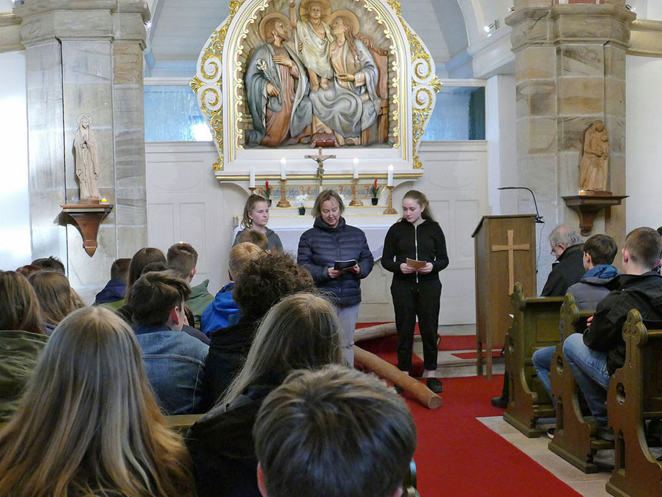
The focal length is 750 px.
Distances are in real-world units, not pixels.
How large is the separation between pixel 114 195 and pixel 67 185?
468mm

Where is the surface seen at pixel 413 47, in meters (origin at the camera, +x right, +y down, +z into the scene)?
(1.00, -2.42, 9.10)

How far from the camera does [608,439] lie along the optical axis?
4.33 meters

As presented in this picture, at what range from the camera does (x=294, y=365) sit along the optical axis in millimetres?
2008

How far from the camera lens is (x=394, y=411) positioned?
3.58ft

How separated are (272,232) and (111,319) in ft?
15.3

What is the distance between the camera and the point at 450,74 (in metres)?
11.1

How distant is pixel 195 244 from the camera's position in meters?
8.95

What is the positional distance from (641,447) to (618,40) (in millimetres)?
6091

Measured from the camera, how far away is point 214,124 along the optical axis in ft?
28.8

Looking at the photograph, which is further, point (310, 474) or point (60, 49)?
point (60, 49)

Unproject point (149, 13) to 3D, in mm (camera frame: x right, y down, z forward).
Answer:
(-1920, -2484, 7969)

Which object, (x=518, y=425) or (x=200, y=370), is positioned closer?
(x=200, y=370)

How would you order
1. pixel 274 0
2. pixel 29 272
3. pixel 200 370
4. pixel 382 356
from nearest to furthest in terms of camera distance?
pixel 200 370
pixel 29 272
pixel 382 356
pixel 274 0

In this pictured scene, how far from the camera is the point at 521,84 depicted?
27.8 feet

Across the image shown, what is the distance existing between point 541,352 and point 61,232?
16.2 ft

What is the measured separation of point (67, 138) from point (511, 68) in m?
5.19

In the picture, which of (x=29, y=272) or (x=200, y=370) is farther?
(x=29, y=272)

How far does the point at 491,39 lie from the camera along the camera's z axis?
361 inches

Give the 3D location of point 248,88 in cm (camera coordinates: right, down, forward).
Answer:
(-99, -190, 898)

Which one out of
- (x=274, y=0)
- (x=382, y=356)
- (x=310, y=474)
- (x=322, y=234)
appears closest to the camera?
(x=310, y=474)

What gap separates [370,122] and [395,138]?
15.4 inches

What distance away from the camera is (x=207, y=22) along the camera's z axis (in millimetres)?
11000
